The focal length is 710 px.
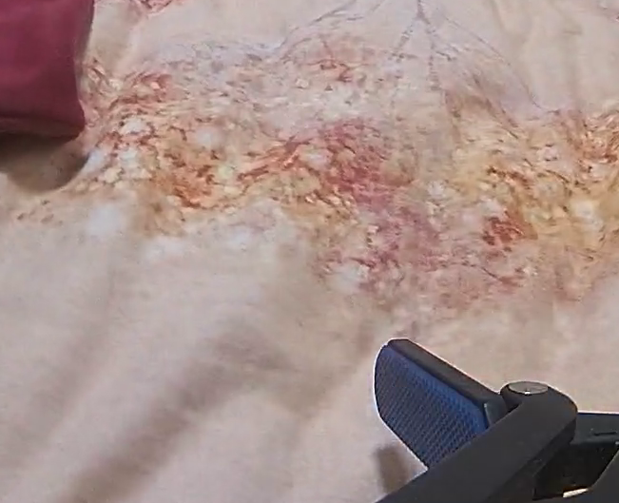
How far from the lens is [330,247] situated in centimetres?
22.2

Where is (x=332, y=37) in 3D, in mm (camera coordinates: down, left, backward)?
(-102, -13, -336)

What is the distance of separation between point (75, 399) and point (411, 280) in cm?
10.9

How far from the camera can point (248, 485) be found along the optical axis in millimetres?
158

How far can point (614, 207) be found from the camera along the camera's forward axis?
0.26m

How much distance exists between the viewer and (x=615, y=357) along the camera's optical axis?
203 millimetres

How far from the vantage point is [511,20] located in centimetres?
39.2

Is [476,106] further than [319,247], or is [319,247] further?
[476,106]

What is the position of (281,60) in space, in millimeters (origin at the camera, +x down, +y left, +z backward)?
(-85, 11, -314)

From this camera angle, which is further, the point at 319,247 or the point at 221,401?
the point at 319,247

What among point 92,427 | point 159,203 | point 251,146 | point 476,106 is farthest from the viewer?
point 476,106

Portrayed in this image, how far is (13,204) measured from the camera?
203 millimetres

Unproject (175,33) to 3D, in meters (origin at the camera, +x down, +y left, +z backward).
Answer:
(-0.102, 0.061, -0.319)

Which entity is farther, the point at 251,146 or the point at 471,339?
the point at 251,146

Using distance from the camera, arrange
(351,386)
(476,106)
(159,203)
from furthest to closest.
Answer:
(476,106)
(159,203)
(351,386)

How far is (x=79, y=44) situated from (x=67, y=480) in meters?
0.19

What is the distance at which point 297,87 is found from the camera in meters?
0.29

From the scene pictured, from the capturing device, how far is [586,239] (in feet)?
0.82

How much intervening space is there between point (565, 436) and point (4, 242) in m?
0.16

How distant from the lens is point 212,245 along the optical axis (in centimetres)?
21.0

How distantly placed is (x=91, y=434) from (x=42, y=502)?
0.85 inches

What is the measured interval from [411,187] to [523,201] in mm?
45

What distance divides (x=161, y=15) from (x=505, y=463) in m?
0.31
